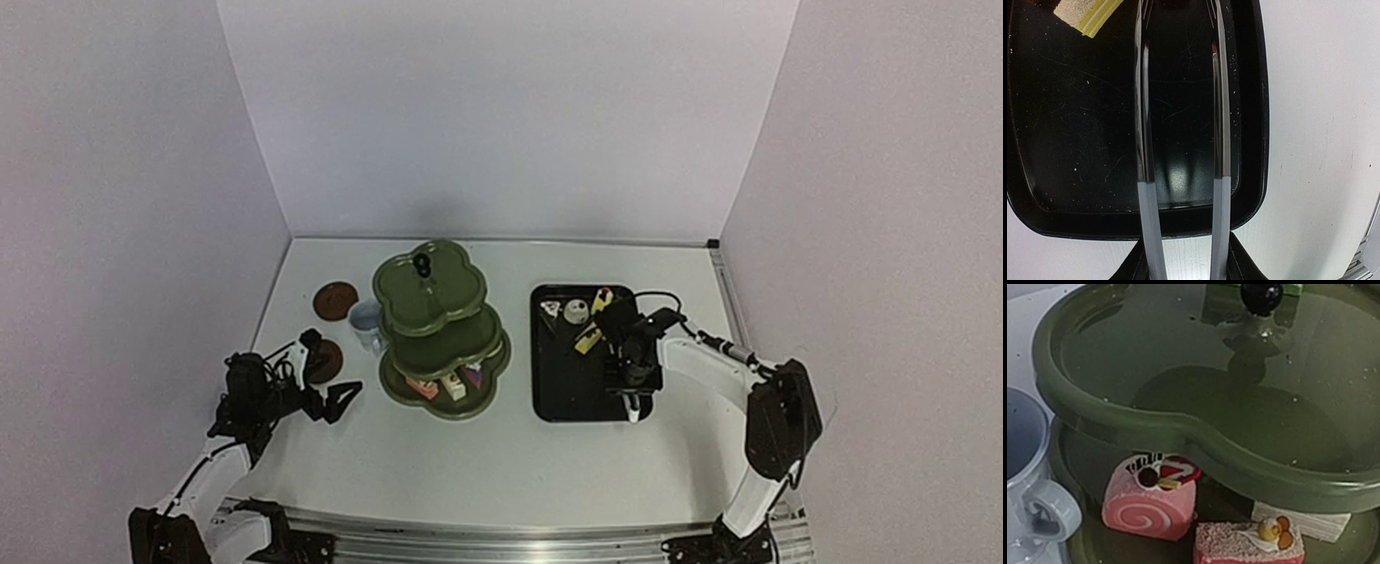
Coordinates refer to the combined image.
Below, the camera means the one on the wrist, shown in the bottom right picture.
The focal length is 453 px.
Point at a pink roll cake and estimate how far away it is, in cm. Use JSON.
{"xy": [1154, 500], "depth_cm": 27.3}
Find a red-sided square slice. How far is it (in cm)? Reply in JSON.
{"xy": [1247, 550], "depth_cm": 26.7}
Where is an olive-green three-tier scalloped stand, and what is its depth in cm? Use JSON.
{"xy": [1231, 387], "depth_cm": 21.9}
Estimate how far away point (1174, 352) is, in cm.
23.5
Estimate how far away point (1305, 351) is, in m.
0.246
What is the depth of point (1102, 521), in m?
0.303
